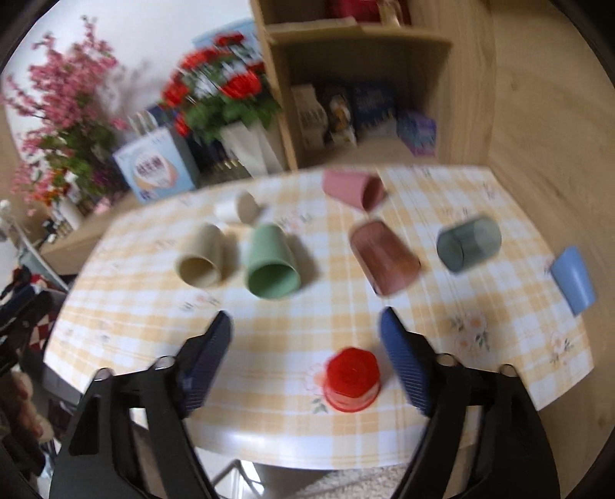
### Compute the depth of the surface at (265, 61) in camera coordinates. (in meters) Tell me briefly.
The surface at (265, 61) sits 0.370 m from the camera.

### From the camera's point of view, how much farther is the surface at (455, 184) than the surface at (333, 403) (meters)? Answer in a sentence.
Relative to the surface at (333, 403), the surface at (455, 184) is further back by 0.245 m.

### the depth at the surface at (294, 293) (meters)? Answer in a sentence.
Along the camera's viewing axis, the surface at (294, 293) is 0.335 m out.

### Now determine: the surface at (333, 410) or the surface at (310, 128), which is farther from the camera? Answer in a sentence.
Of the surface at (333, 410) and the surface at (310, 128), the one with the larger depth is the surface at (310, 128).

